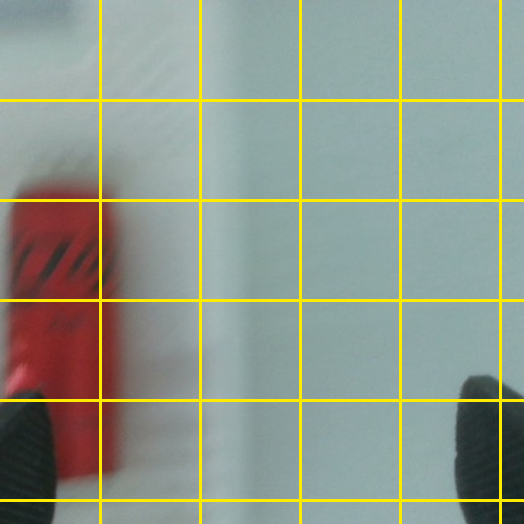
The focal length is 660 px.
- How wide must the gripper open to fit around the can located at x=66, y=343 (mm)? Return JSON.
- {"answer_mm": 48}
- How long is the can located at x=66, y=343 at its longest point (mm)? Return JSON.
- {"answer_mm": 127}
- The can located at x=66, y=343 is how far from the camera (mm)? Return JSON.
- {"answer_mm": 286}
